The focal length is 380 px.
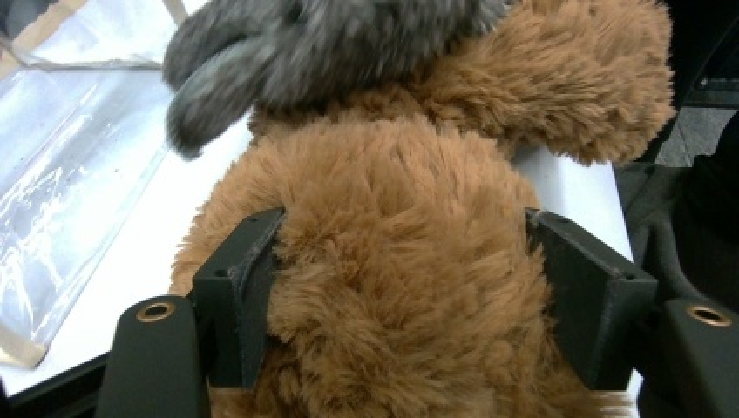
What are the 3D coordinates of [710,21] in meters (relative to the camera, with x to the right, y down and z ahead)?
(0.313, -0.173, 0.347)

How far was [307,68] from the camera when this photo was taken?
0.138 meters

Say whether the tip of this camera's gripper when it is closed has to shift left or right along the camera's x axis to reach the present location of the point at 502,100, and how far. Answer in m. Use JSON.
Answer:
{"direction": "right", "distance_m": 0.037}

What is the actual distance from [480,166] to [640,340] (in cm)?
5.1

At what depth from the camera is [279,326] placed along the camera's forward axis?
0.270ft

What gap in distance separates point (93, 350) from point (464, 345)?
21.0 cm

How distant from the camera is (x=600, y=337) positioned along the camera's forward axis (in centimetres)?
7.0

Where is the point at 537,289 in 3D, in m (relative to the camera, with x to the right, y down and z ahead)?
(0.038, 0.018, 0.085)

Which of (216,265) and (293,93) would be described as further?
(293,93)

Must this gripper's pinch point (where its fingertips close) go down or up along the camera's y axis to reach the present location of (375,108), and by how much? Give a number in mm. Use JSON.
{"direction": "up", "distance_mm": 45}

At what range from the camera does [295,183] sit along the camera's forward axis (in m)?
0.096

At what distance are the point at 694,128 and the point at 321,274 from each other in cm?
135.8

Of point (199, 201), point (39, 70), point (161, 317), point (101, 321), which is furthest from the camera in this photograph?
point (39, 70)

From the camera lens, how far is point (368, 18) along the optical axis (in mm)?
131

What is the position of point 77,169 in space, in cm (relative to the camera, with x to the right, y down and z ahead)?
(-21.2, -2.9, 27.2)

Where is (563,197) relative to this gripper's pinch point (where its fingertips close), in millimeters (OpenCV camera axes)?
(103, -14, 105)

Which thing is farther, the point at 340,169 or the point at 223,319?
the point at 340,169

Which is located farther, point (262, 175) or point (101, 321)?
point (101, 321)

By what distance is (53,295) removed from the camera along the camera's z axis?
218mm

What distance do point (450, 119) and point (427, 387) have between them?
0.300 ft

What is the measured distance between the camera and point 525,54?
13.0 centimetres

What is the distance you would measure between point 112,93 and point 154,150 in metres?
0.092

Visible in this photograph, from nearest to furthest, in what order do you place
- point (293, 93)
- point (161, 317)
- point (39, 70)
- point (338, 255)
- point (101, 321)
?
point (161, 317)
point (338, 255)
point (293, 93)
point (101, 321)
point (39, 70)

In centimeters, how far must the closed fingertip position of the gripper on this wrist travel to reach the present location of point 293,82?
7.2

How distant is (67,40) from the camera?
0.367 meters

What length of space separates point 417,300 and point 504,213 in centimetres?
3.2

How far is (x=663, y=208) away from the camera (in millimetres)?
310
